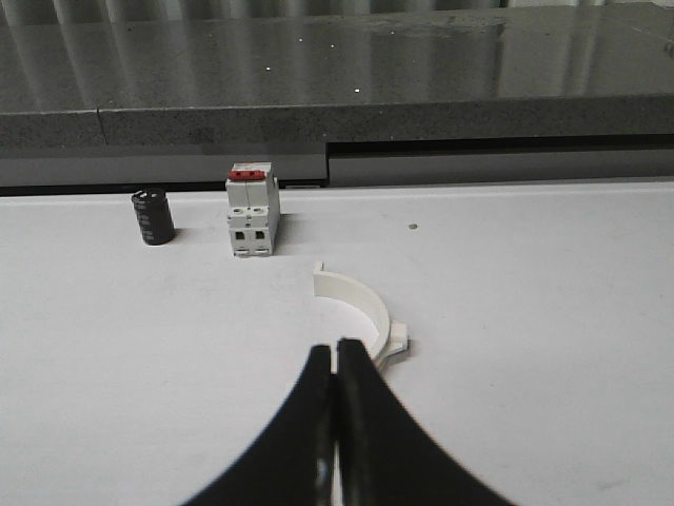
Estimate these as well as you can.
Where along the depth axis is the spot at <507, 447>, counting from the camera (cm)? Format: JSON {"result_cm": 28.3}
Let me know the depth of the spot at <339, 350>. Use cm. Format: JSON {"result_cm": 10.9}
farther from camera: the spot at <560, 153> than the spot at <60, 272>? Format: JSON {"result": true}
